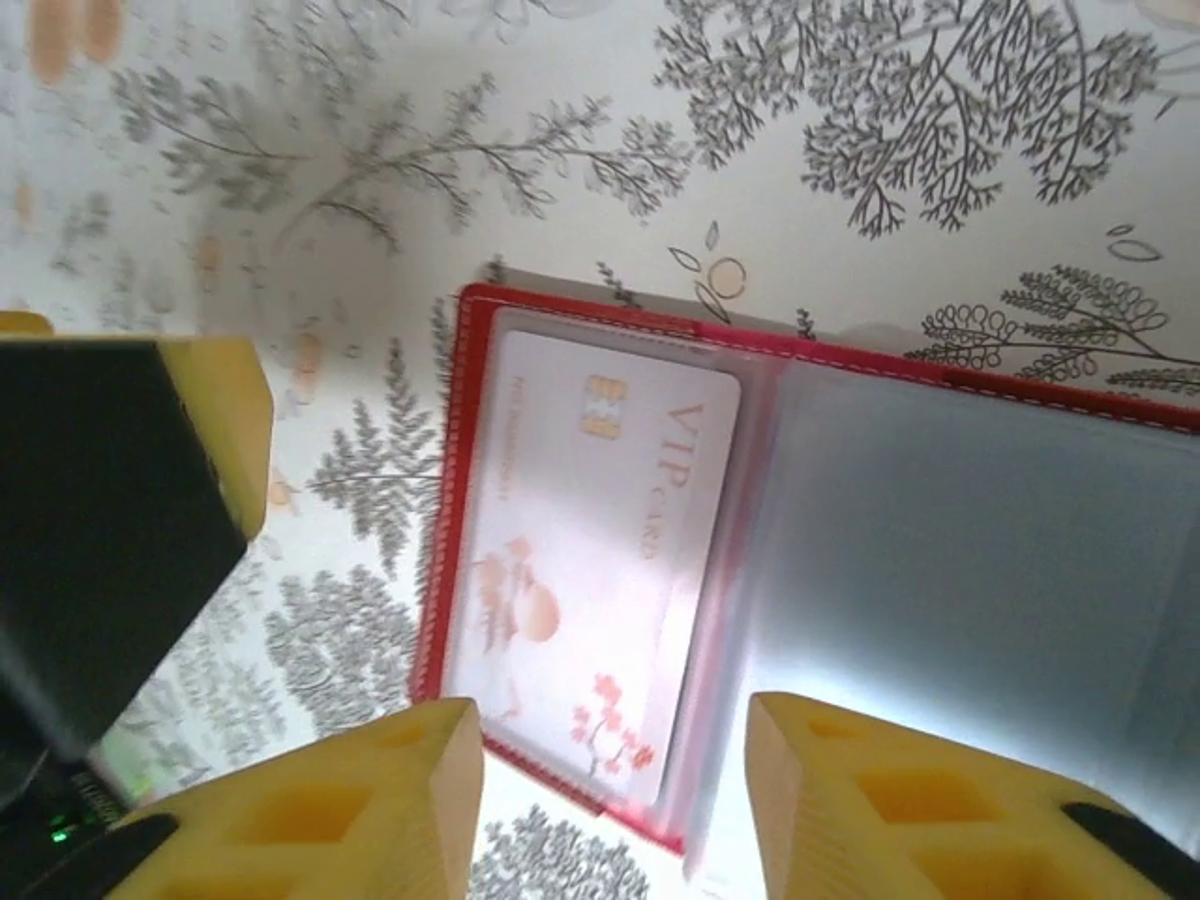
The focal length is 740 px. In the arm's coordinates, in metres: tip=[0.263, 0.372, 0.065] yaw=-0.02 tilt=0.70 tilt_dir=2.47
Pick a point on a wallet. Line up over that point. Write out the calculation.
Wallet: at (698, 516)
Spot straight below the gripper: (761, 633)
Error right in the image ≈ -0.010 m
Error up in the image ≈ 0.022 m
Image right, in the arm's axes = (cos(yaw), sin(yaw)) = (cos(-0.02), sin(-0.02)) = (1.000, -0.020)
Image up, in the arm's axes = (-sin(yaw), cos(yaw)) = (0.020, 1.000)
Move = error right × image right + error up × image up = -0.010 × (1.000, -0.020) + 0.022 × (0.020, 1.000) = (-0.010, 0.022) m
New position = tip + move = (0.263, 0.372) + (-0.010, 0.022) = (0.253, 0.394) m
Distance to move = √((-0.010)² + 0.022²) = 0.024 m
Lined up to begin with (within 0.02 m)? 0.024 ≥ 0.02, so no
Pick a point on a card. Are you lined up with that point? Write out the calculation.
Card: at (602, 454)
Spot straight below the gripper: (761, 633)
Error right in the image ≈ -0.030 m
Error up in the image ≈ 0.032 m
Image right, in the arm's axes = (cos(yaw), sin(yaw)) = (cos(-0.02), sin(-0.02)) = (1.000, -0.020)
Image up, in the arm's axes = (-sin(yaw), cos(yaw)) = (0.020, 1.000)
Move = error right × image right + error up × image up = -0.030 × (1.000, -0.020) + 0.032 × (0.020, 1.000) = (-0.029, 0.033) m
New position = tip + move = (0.263, 0.372) + (-0.029, 0.033) = (0.234, 0.405) m
Distance to move = √((-0.029)² + 0.033²) = 0.044 m
Lined up (within 0.02 m)? 0.044 ≥ 0.02, so no
